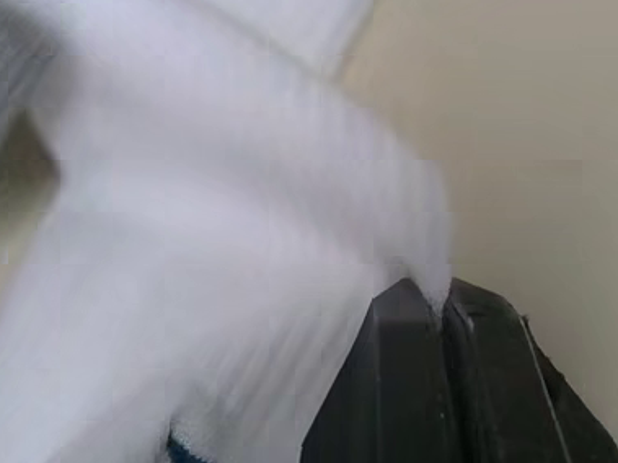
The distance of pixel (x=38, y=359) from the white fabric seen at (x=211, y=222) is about 35 millimeters.
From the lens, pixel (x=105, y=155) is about 114 millimeters away.
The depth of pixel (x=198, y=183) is 106 millimeters.
